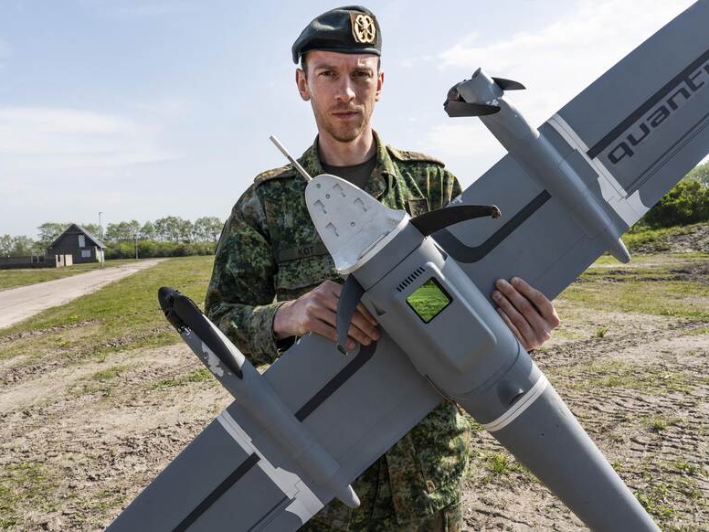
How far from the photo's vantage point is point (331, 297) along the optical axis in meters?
2.34

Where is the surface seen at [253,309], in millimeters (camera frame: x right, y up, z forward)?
(-580, -250, 2815)

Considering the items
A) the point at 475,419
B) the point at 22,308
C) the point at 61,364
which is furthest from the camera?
the point at 22,308

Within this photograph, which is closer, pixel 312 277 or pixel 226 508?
pixel 226 508

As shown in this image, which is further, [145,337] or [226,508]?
[145,337]

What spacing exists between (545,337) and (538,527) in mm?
3742

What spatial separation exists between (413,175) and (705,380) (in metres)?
8.50

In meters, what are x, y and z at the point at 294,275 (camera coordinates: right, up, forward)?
(-0.37, -0.06, 2.99)

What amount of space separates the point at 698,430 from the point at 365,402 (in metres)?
6.80

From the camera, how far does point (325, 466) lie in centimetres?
243

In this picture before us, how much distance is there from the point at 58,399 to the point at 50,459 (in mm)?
2731

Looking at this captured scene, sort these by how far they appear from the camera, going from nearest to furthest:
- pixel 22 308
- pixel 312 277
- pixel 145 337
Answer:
1. pixel 312 277
2. pixel 145 337
3. pixel 22 308

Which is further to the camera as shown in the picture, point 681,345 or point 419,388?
point 681,345

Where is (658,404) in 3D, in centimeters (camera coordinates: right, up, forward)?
(490, -223, 790)

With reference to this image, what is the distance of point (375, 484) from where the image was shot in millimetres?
2852

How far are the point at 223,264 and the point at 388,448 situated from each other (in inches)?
55.8

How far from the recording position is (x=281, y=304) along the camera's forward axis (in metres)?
2.68

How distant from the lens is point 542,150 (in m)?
2.61

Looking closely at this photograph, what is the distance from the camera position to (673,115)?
2785mm

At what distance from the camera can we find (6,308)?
72.1 ft

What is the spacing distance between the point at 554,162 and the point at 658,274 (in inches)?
858

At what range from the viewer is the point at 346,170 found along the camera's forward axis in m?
3.13

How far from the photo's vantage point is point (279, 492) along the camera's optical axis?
2.49 m
